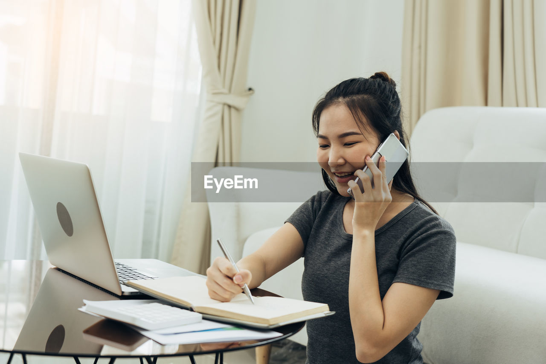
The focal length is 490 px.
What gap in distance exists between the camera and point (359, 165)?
0.88 m

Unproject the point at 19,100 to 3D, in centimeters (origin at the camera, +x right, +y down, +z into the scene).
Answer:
(-94, -30, 181)

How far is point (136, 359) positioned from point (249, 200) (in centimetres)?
67

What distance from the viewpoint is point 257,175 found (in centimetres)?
188

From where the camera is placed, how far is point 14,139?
182 cm

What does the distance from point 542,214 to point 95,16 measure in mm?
1769

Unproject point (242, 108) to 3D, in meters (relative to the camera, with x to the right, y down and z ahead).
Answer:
(-0.16, -0.38, 2.50)

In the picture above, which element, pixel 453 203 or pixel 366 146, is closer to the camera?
pixel 366 146

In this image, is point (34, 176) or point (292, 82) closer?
point (34, 176)

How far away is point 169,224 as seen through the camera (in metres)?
2.36

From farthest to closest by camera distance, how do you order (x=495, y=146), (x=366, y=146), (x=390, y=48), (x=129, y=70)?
(x=390, y=48), (x=129, y=70), (x=495, y=146), (x=366, y=146)

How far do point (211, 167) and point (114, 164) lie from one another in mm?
494

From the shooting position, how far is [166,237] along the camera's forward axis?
2342 millimetres

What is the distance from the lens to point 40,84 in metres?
1.86

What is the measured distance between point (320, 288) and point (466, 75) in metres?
1.61

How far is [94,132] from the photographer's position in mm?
2014

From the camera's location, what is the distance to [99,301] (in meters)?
0.69

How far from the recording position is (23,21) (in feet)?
5.88

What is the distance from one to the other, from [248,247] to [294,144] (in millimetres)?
1190

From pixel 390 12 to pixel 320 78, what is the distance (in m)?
0.50

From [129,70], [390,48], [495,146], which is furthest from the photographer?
[390,48]

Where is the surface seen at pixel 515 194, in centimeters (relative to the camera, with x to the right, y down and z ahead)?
(79, 4, 159)

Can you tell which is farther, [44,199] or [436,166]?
[436,166]
